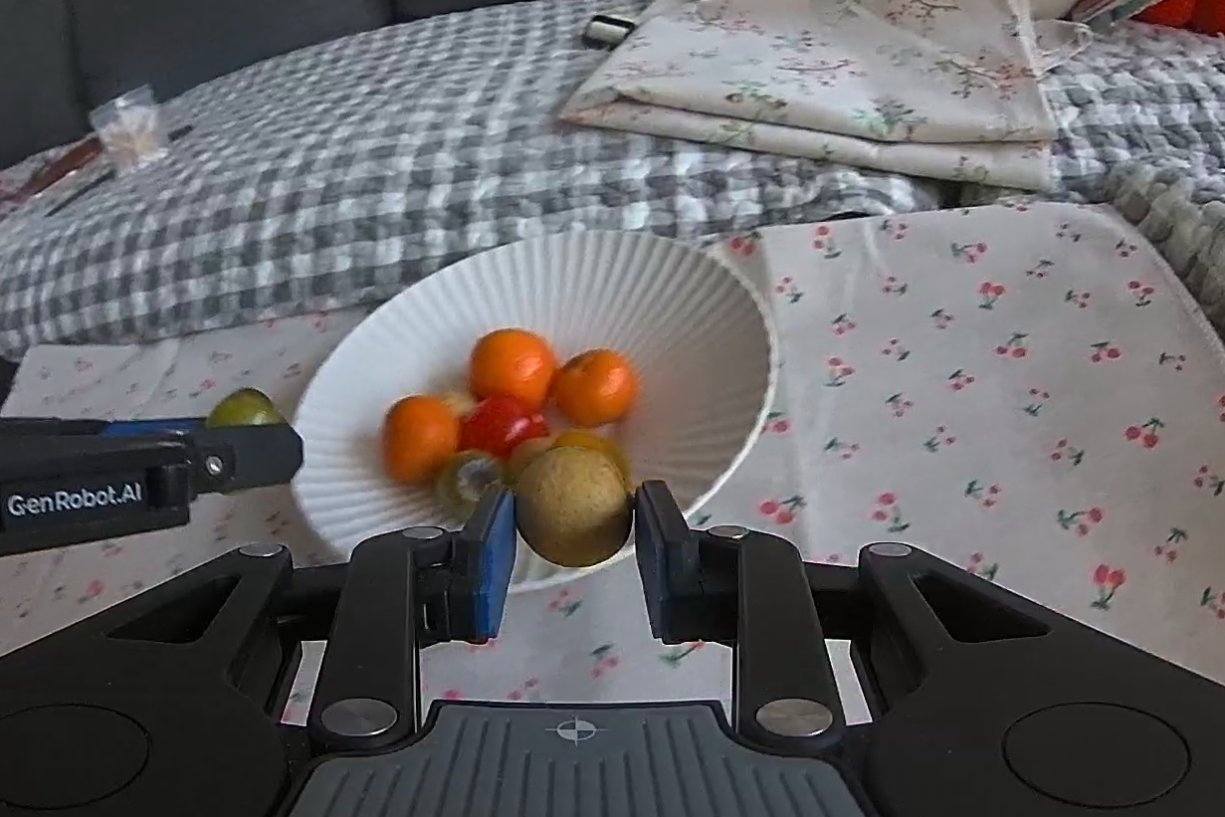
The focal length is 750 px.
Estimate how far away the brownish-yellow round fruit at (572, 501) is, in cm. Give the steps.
Real size: about 2.3 cm
Endpoints: (572, 446), (572, 567)
Size in the image = 567 - 446 = 121 px
Distance from the camera = focal length * real size / size in the image = 750 * 2.3 / 121 = 14.3 cm
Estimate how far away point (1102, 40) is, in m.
0.42
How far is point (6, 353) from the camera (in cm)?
52.9
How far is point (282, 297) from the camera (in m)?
0.46
